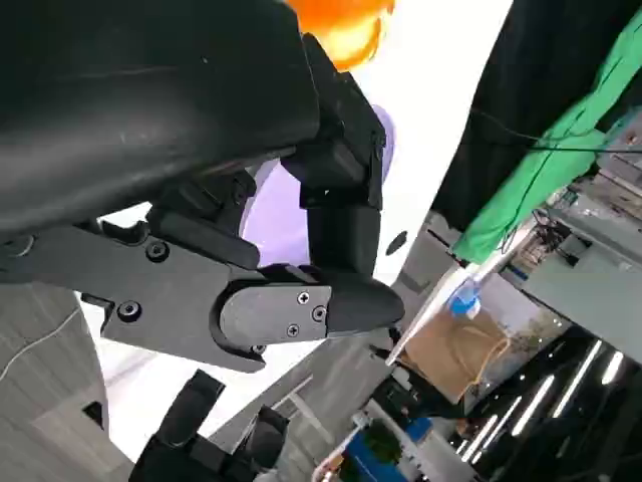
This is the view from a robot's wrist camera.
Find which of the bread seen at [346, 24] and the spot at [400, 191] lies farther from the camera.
spot at [400, 191]

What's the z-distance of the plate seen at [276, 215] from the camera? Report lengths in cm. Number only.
37.4

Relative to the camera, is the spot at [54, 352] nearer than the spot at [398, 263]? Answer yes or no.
no

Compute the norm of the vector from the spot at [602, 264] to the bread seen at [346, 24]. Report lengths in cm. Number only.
128.4

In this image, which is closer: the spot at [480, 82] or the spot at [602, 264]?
spot at [480, 82]

